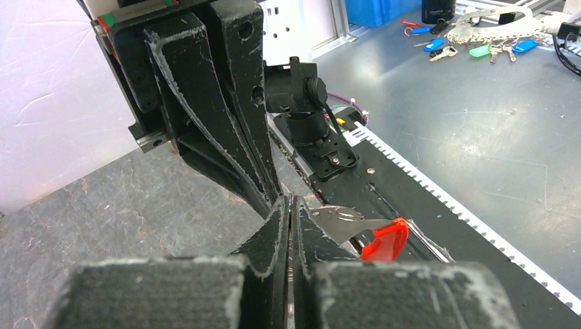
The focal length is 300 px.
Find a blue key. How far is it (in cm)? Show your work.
Location: (527, 44)
Endpoints: (513, 51), (535, 42)
Size in the image = √((535 - 513)² + (51 - 42)²) = 24 px
Physical size ≈ 3.9 cm
Distance from the camera = focal length × physical size / size in the image = 300 × 3.9 / 24 = 48.8 cm
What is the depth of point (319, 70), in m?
0.661
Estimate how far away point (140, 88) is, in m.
0.133
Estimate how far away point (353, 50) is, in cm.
68.2
